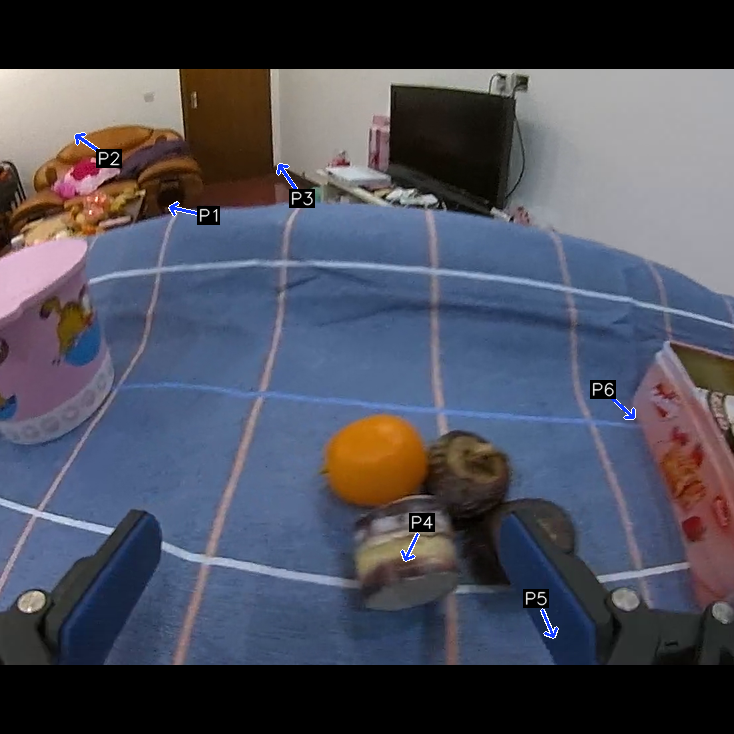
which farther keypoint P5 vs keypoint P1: keypoint P1
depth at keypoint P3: 3.860 m
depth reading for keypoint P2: 2.592 m
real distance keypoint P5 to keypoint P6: 0.188 m
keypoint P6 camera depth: 0.210 m
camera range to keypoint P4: 0.111 m
